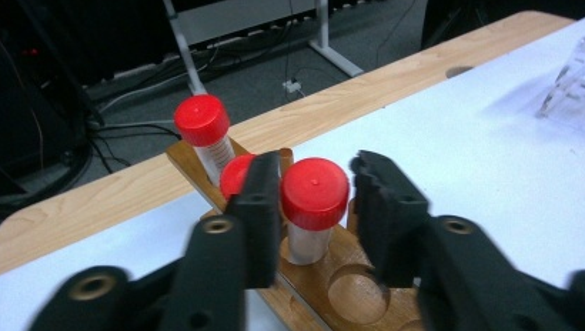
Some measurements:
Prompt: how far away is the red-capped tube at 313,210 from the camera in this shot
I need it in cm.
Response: 7.9cm

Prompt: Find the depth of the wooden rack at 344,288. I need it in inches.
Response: 4.1in

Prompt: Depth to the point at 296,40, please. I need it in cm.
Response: 196.2cm

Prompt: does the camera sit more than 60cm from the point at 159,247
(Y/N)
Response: N

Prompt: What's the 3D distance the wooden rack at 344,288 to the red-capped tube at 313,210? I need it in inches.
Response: 1.6in

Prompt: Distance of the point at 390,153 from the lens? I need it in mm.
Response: 288mm

